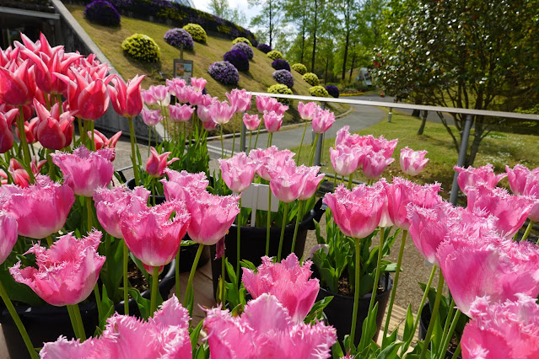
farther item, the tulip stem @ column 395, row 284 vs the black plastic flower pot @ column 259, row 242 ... the black plastic flower pot
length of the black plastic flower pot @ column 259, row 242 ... 32 centimetres
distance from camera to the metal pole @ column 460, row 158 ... 231 centimetres
